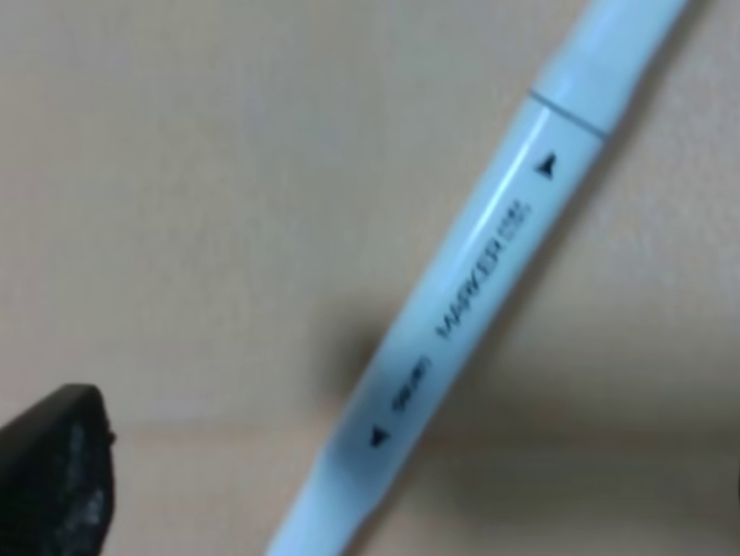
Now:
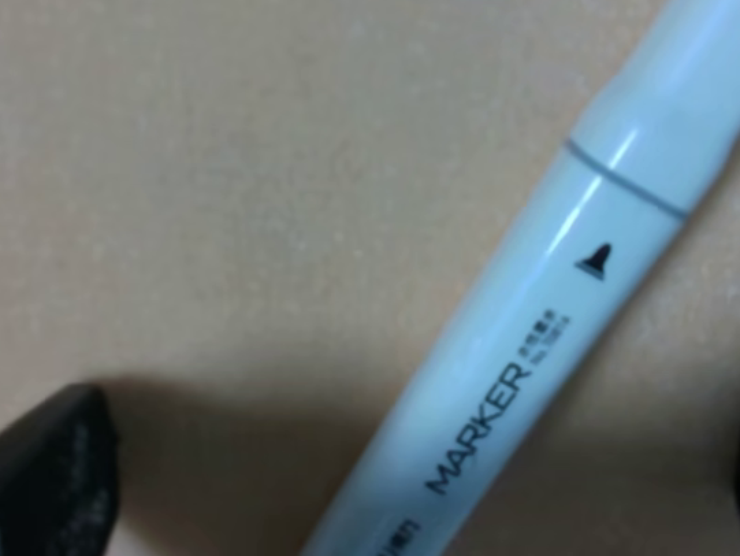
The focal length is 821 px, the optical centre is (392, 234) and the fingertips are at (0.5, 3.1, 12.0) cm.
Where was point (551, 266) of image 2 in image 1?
[517, 171]
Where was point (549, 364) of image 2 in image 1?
[518, 241]
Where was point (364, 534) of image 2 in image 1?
[394, 372]
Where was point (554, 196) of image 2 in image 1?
[518, 125]
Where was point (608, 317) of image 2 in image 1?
[558, 208]
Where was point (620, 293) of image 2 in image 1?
[564, 190]
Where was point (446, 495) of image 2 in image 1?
[450, 339]
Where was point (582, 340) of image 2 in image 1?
[540, 224]
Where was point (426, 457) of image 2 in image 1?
[436, 311]
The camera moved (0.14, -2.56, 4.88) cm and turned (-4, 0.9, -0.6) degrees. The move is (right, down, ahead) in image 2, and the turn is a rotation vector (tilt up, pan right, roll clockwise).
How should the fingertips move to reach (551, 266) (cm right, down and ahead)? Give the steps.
In image 1: (517, 171)
Lens distortion: small
Without the rotation = (517, 171) rotated by (4, -0.9, 0.6) degrees = (506, 114)
Disparity in y = 114 − 266 = -152 px
Pixels from centre = 114 − 234 = -120 px
Depth = (focal length × move down − pixels from centre × move ahead) ÷ disparity = (821 × (-2.56) − (-120) × 4.88) ÷ (-152) = (-2101.76 − (-585.6)) ÷ (-152) = -1516.16 ÷ (-152) = 10.0 cm
Right of the camera = (x − centre x) × depth ÷ focal length = (551 − 392) × 10.0 ÷ 821 = 1.9 cm
Down from the camera = (y − centre y) × depth ÷ focal length = (266 − 234) × 10.0 ÷ 821 = 0.4 cm
From the fingertips = (right, down, depth) − fingertips = (1.9, 0.4, 10.0) − (0.5, 3.1, 12.0) = (1.4, -2.7, -2.0) cm
Is that point where the fingertips would close? no
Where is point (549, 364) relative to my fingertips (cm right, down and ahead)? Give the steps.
In image 1: (518, 241)
Lens distortion: small
Without the rotation = (518, 241) rotated by (4, -0.9, 0.6) degrees = (505, 185)
Disparity in y = 185 − 364 = -179 px
Pixels from centre = 185 − 234 = -49 px
Depth = (focal length × move down − pixels from centre × move ahead) ÷ disparity = (821 × (-2.56) − (-49) × 4.88) ÷ (-179) = (-2101.76 − (-239.12)) ÷ (-179) = -1862.64 ÷ (-179) = 10.4 cm
Right of the camera = (x − centre x) × depth ÷ focal length = (549 − 392) × 10.4 ÷ 821 = 2.0 cm
Down from the camera = (y − centre y) × depth ÷ focal length = (364 − 234) × 10.4 ÷ 821 = 1.6 cm
From the fingertips = (right, down, depth) − fingertips = (2.0, 1.6, 10.4) − (0.5, 3.1, 12.0) = (1.5, -1.5, -1.6) cm
Is that point where the fingertips would close? no
